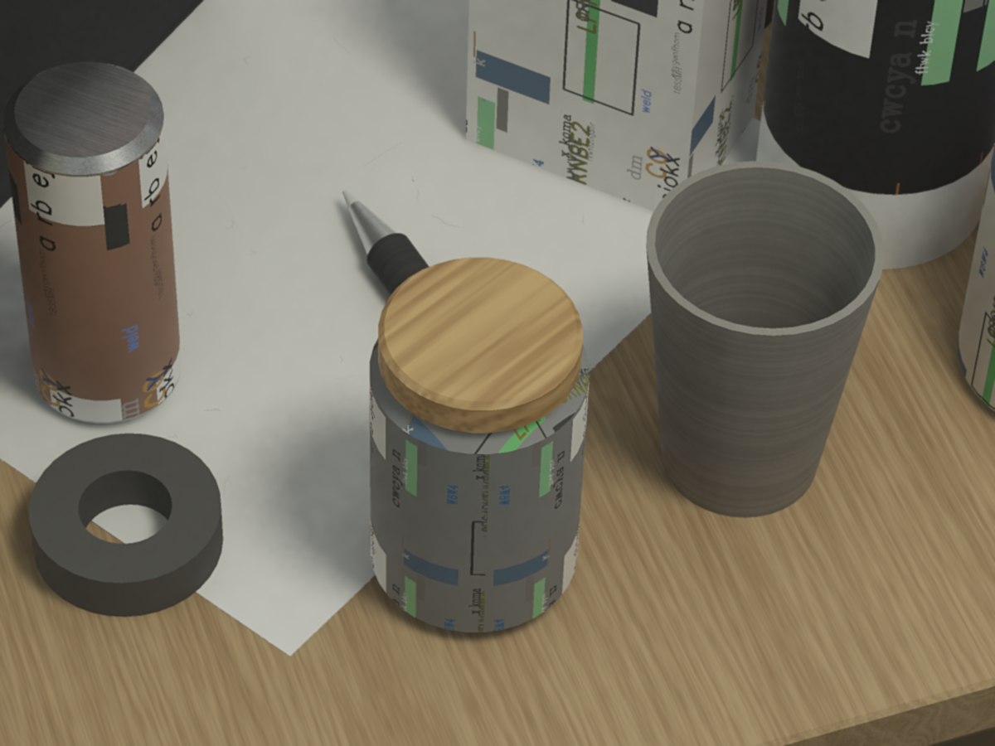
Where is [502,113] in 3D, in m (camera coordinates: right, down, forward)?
(0.002, -0.098, 1.292)

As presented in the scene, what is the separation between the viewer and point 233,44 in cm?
134.5

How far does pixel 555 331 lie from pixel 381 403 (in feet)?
0.197

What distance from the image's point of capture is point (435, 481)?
109.5 cm

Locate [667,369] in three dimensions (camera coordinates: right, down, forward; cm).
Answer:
(5.7, -0.1, 115.2)

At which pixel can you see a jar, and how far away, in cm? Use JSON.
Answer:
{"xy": [477, 443], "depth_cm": 108.0}

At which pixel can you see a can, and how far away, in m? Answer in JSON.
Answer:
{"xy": [94, 239], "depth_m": 1.139}

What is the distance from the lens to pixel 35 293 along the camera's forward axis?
1172 mm

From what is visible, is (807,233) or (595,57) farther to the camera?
(595,57)

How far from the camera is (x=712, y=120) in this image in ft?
4.169

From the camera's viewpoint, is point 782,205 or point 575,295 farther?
point 575,295

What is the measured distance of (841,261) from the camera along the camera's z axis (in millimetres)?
1162

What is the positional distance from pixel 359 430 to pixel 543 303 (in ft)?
0.468

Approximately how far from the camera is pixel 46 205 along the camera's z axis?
1.130 m

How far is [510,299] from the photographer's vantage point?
3.599ft

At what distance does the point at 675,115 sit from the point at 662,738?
0.244 m

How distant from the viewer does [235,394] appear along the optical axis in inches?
48.27

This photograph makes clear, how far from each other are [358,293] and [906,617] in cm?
24.0
